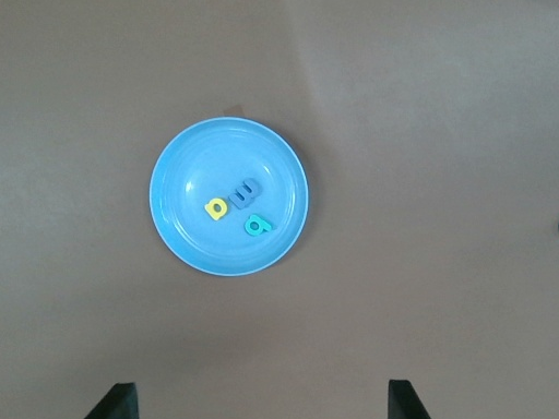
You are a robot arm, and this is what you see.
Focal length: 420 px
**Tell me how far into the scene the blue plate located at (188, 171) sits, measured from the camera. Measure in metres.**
0.544 m.

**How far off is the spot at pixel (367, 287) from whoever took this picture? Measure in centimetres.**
55.8 cm.

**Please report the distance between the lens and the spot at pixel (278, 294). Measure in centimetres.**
56.2 cm.

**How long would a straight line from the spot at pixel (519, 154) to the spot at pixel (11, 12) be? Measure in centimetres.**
66.5 cm.

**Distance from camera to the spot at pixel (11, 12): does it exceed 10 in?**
Yes.

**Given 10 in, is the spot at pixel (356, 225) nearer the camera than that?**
No.

